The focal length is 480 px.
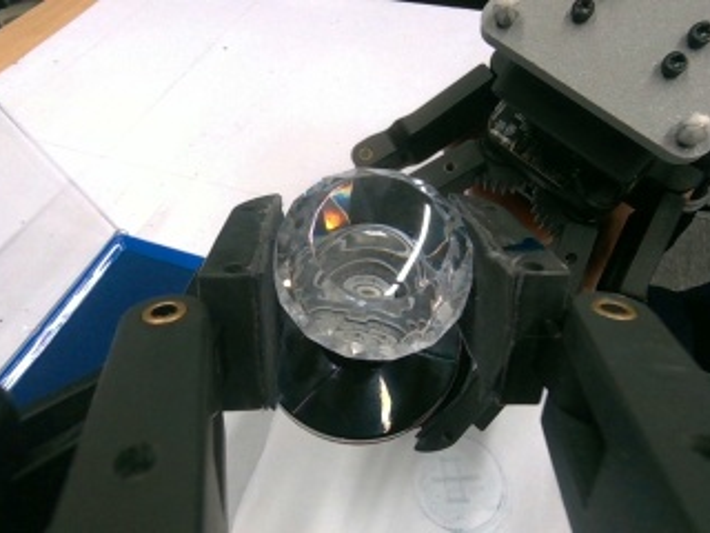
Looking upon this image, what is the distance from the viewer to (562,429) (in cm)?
7.6

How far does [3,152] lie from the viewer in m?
0.21

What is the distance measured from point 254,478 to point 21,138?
7.44 inches

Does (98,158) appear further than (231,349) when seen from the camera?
Yes

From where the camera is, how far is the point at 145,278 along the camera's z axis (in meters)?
0.24

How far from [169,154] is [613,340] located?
1.040 ft

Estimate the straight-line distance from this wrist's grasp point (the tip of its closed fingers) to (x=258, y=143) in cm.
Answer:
24.9

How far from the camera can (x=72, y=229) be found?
28.4 cm

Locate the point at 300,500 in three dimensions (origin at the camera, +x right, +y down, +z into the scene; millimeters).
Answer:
(-22, 96, 196)

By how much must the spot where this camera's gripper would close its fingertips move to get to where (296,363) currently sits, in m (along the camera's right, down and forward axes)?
(-0.014, 0.026, -0.003)

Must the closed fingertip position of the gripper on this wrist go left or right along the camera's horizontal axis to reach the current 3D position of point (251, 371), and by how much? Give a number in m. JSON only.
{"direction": "left", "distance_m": 0.019}

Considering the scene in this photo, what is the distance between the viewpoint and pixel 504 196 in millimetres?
167

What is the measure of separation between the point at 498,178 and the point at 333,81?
0.26 meters

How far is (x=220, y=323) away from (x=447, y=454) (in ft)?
0.52

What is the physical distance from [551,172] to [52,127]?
1.154 ft

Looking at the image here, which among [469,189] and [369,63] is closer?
[469,189]

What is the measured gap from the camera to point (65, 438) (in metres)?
0.07

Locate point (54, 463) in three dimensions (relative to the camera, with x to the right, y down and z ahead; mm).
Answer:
(-40, 26, 62)

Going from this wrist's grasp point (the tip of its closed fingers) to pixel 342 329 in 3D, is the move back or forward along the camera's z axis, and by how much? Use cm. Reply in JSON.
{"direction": "back", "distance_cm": 2.4}

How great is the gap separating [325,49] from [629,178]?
1.092 feet

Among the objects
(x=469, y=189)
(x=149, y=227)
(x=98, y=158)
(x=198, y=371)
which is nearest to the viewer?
(x=198, y=371)

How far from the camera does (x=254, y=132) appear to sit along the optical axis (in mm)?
340

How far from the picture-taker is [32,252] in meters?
0.27

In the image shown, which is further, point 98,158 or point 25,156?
point 98,158

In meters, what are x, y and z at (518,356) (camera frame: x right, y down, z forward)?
(0.027, 0.015, 0.082)

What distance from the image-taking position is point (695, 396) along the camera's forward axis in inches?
2.35

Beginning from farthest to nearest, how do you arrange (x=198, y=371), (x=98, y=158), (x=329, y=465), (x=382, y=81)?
(x=382, y=81) → (x=98, y=158) → (x=329, y=465) → (x=198, y=371)
